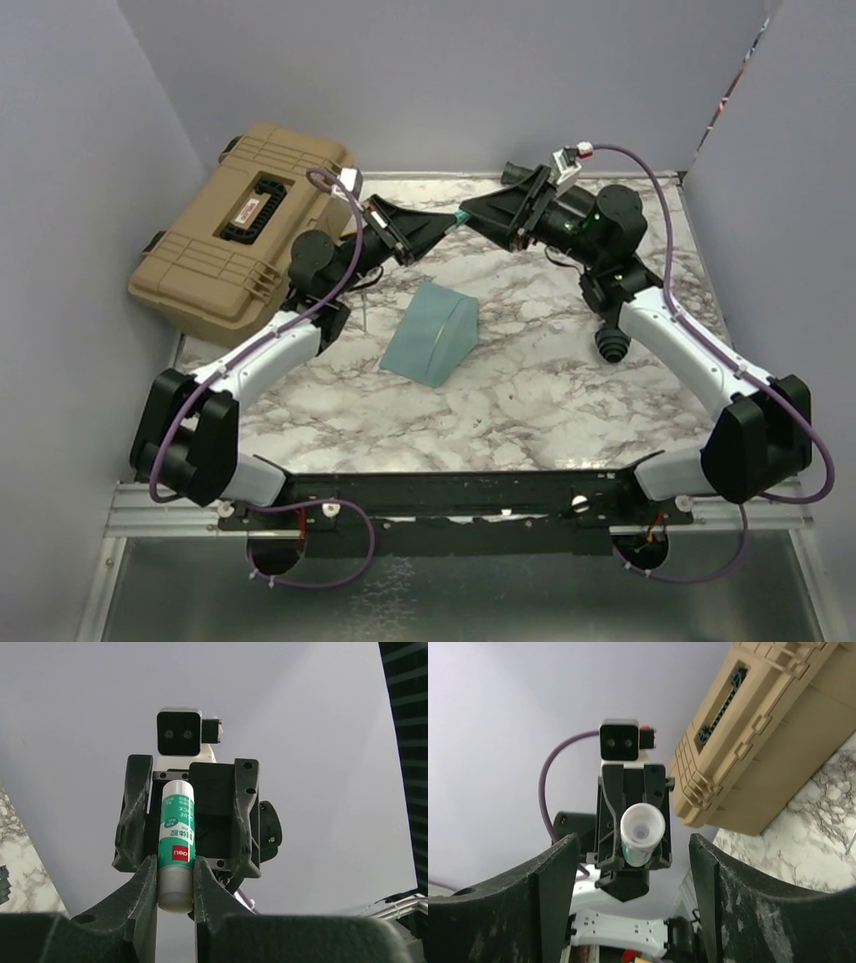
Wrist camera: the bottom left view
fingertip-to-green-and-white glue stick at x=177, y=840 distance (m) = 0.012
